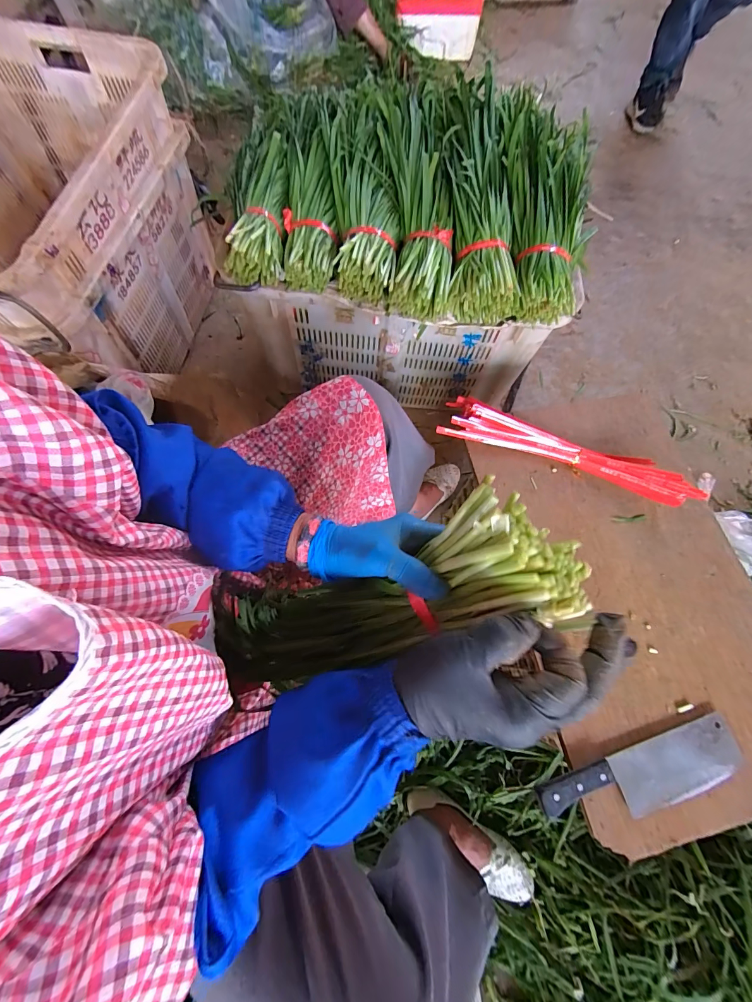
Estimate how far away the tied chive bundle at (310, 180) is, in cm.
64.6
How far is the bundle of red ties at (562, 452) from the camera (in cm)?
59.7
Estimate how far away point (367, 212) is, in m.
0.593
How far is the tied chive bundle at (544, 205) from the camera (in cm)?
62.8
